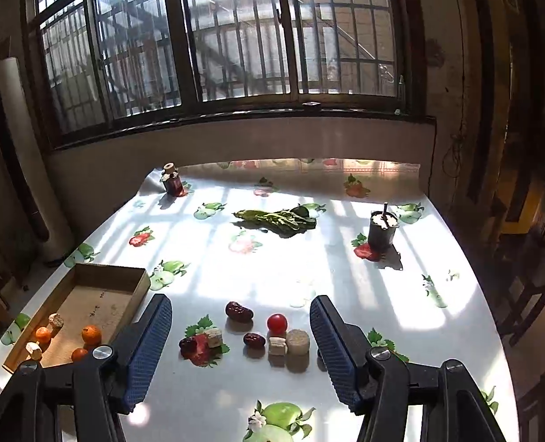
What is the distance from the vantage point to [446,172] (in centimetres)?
132.7

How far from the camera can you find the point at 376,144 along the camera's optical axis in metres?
1.323

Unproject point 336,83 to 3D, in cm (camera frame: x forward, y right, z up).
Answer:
(131.1, 36.2, 73.9)

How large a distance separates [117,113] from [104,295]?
1595 millimetres

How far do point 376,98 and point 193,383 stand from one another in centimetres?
147.8

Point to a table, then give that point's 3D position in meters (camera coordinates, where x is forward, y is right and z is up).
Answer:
(332, 431), at (0.247, 0.081, -0.248)

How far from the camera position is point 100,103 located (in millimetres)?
1493

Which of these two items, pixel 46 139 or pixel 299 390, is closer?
pixel 299 390

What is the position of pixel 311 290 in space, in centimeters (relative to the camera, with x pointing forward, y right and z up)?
(45.3, 6.8, -11.9)

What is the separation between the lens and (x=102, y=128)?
5.104 ft

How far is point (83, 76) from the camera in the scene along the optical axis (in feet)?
4.525

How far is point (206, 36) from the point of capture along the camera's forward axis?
4.100ft

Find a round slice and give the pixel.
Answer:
(297, 342)

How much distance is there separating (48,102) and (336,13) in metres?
2.157

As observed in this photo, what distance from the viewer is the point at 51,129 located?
1.541 meters

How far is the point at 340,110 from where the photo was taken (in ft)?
4.190

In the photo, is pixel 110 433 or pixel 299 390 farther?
pixel 299 390

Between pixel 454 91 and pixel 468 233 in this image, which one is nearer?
pixel 454 91

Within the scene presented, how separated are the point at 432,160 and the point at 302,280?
127.7 cm
